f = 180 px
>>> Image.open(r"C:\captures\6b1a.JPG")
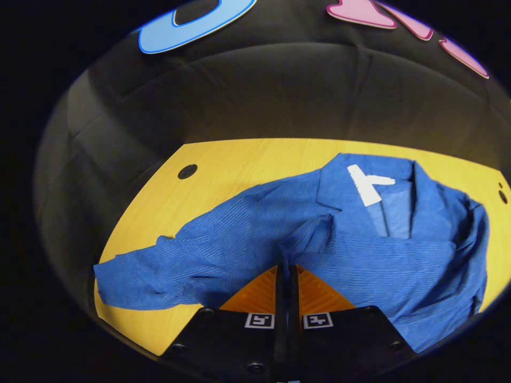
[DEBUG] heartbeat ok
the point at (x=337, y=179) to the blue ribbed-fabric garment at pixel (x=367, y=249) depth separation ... 0.095 meters.
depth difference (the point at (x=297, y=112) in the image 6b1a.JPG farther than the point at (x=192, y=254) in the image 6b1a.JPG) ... 0.099 meters.
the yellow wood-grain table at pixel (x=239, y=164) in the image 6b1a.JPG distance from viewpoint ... 0.361 meters.
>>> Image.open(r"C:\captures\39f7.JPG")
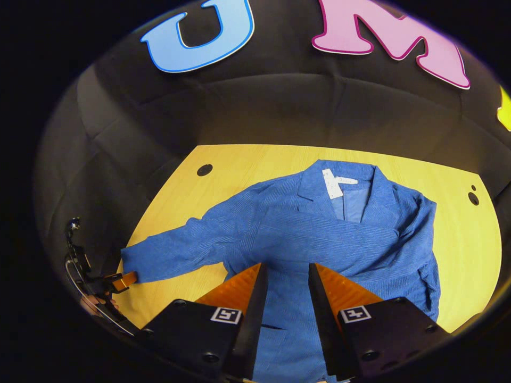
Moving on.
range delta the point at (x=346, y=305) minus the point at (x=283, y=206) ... -0.305 meters.
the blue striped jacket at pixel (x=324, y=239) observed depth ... 0.291 meters.
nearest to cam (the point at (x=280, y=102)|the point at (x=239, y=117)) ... The point at (x=280, y=102).
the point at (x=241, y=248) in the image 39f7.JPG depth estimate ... 0.319 meters.
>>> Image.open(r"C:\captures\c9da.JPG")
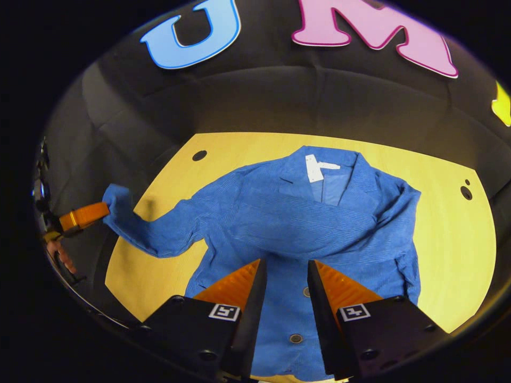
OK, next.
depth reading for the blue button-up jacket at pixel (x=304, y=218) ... 0.323 meters.
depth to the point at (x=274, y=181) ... 0.409 meters.
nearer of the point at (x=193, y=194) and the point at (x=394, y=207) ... The point at (x=394, y=207).
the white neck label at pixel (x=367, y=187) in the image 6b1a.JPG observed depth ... 0.235 meters.
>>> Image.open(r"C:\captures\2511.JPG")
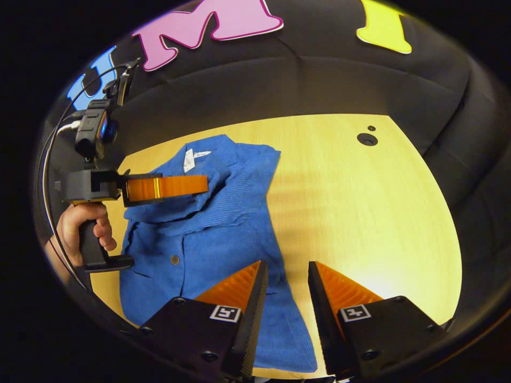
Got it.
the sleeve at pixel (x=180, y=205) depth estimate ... 0.335 meters.
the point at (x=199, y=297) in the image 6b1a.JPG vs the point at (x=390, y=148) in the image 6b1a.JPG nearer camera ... The point at (x=199, y=297) in the image 6b1a.JPG.
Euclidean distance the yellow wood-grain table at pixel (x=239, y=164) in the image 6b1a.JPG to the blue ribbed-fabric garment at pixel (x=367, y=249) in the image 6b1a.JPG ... 0.298 meters.
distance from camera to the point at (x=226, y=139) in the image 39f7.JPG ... 0.572 meters.
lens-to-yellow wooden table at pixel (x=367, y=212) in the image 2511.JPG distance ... 0.253 meters.
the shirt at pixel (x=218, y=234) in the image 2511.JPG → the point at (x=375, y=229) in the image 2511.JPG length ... 0.279 meters.
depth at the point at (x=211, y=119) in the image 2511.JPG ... 0.505 meters.
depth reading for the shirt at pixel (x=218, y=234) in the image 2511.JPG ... 0.300 meters.
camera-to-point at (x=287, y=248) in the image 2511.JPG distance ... 0.258 meters.
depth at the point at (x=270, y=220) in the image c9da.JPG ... 0.341 meters.
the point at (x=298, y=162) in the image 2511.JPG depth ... 0.366 meters.
